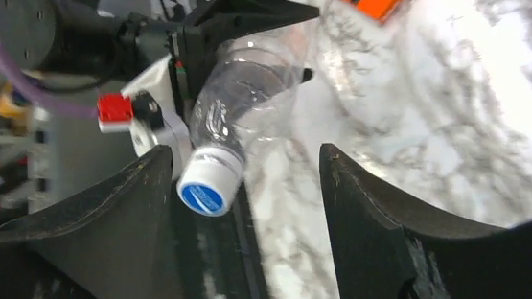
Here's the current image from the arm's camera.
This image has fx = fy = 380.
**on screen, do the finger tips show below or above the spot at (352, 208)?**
Above

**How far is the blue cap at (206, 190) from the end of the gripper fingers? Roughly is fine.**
Roughly 6 cm

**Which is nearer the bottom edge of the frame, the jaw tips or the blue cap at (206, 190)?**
The blue cap at (206, 190)

